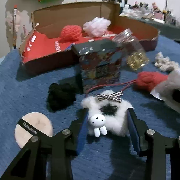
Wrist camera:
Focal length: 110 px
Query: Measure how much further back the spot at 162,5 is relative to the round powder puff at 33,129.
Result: 1085 mm
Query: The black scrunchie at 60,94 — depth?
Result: 134 mm
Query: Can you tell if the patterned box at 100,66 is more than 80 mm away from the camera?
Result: yep
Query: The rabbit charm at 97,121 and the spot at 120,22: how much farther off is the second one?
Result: 286 mm
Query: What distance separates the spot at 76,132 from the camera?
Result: 82 mm
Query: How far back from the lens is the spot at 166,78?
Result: 139 mm
